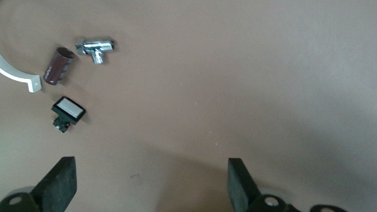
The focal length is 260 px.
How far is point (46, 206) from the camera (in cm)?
11.6
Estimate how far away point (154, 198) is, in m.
0.517
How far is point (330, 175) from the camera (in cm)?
44.2
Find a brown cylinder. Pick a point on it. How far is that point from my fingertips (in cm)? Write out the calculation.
Where the fingertips would meet: pixel (151, 172), depth ~ 16.4 cm
Brown cylinder: pixel (59, 66), depth ~ 42.4 cm
Ahead = object depth - fingertip depth = 42.4 - 16.4 = 26.0 cm
Right of the fingertips ~ -16.7 cm
Down from the fingertips ~ -7.6 cm
Total distance = sqrt(ahead**2 + right**2 + down**2) = sqrt(26.0**2 + (-16.7)**2 + (-7.6)**2) = 31.8 cm
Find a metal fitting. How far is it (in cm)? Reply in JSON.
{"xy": [97, 49], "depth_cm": 40.9}
